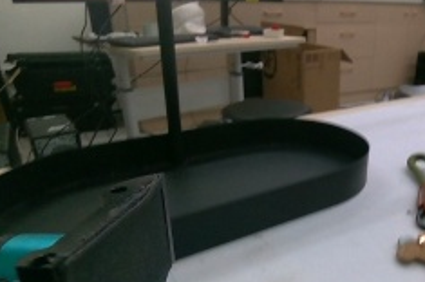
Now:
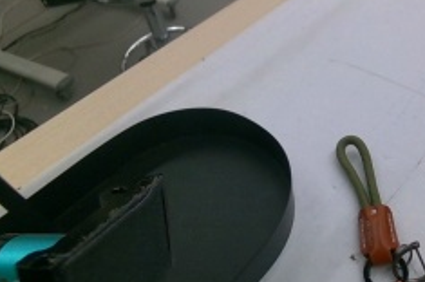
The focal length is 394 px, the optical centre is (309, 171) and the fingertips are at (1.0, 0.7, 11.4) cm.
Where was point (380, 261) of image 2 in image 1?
out of view
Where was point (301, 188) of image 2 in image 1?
[374, 177]
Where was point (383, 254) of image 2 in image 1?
out of view
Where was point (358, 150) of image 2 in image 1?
out of view
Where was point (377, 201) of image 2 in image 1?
out of view
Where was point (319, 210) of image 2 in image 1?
[386, 188]
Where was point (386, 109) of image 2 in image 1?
out of view
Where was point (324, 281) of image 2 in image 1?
[381, 218]
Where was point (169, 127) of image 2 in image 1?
[271, 131]
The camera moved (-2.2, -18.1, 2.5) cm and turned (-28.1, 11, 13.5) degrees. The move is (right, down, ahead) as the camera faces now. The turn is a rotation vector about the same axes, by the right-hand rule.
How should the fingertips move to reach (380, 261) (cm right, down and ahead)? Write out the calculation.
Same point in image 1: out of view, so can't triangulate
Estimated depth ≈ 24.3 cm
Right of the camera = (x − centre x) × depth ÷ focal length = (380 − 309) × 24.3 ÷ 394 = 4.4 cm
Down from the camera = (y − centre y) × depth ÷ focal length = (261 − 171) × 24.3 ÷ 394 = 5.6 cm
From the fingertips = (right, down, depth) − fingertips = (4.4, 5.6, 24.3) − (1.0, 0.7, 11.4) = (3.4, 4.9, 12.9) cm
Would closing now pinch that exact spot? no
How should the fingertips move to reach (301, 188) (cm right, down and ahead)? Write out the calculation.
Same point in image 1: (374, 177)
Lens distortion: small
Without the rotation = (374, 177) rotated by (28.1, -11, -13.5) degrees = (275, -38)
Shift in y = -38 − 188 = -226 px
Pixels from centre = -38 − 171 = -209 px
Depth = (focal length × move down − pixels from centre × move ahead) ÷ shift = (394 × (-18.1) − (-209) × 2.5) ÷ (-226) = (-7131.4 − (-522.5)) ÷ (-226) = -6608.9 ÷ (-226) = 29.2 cm
Right of the camera = (x − centre x) × depth ÷ focal length = (301 − 309) × 29.2 ÷ 394 = -0.6 cm
Down from the camera = (y − centre y) × depth ÷ focal length = (188 − 171) × 29.2 ÷ 394 = 1.3 cm
From the fingertips = (right, down, depth) − fingertips = (-0.6, 1.3, 29.2) − (1.0, 0.7, 11.4) = (-1.6, 0.6, 17.8) cm
Would closing now pinch that exact spot? no
